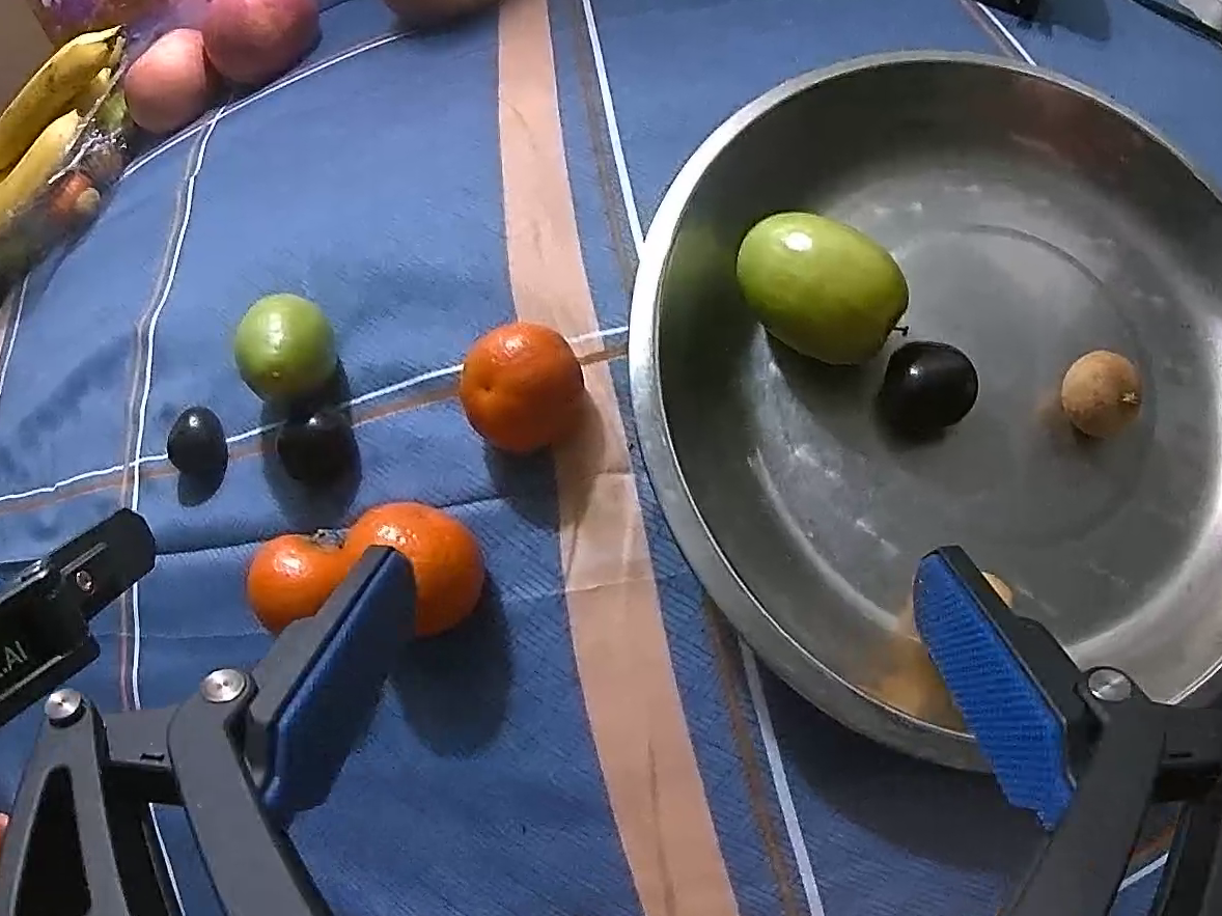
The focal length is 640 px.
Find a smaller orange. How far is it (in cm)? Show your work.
Position in the image: (521, 376)
Opposite edges: (501, 326), (541, 447)
Size in the image = sqrt((541 - 501)^2 + (447 - 326)^2) = 127 px
Actual size ≈ 3.6 cm
Distance = focal length * actual size / size in the image = 640 * 3.6 / 127 = 18.1 cm
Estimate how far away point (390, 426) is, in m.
0.198
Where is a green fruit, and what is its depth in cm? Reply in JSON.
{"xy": [821, 286], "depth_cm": 16.2}
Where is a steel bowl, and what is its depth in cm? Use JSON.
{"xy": [1046, 230], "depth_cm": 20.0}
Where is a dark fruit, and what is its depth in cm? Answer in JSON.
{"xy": [931, 385], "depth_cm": 16.2}
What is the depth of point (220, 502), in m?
0.195
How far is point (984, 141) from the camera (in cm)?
20.8
